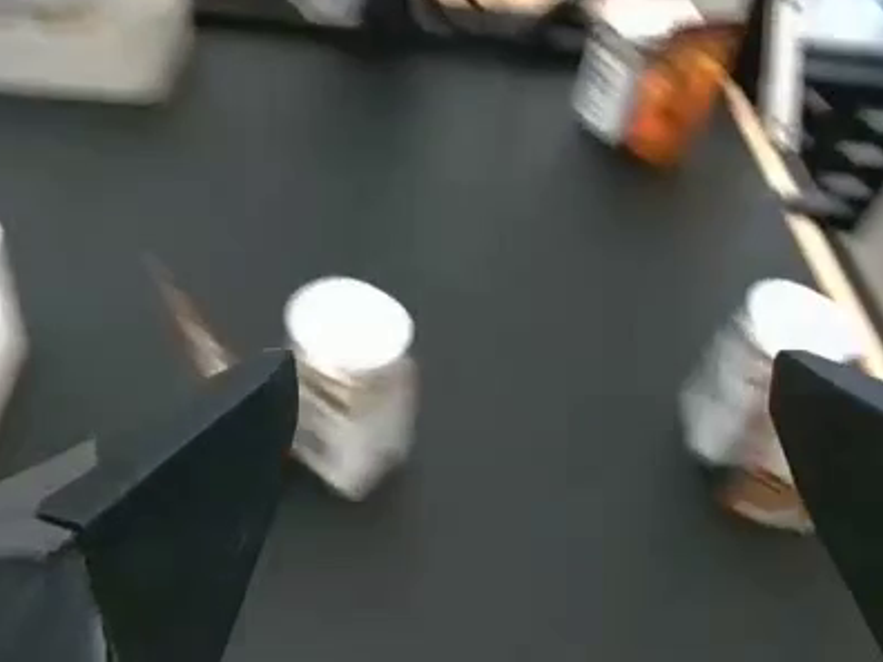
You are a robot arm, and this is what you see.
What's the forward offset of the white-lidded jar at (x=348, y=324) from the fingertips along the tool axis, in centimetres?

18.0

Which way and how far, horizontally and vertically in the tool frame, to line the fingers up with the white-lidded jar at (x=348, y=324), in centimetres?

6.0 to the left, 7.0 down

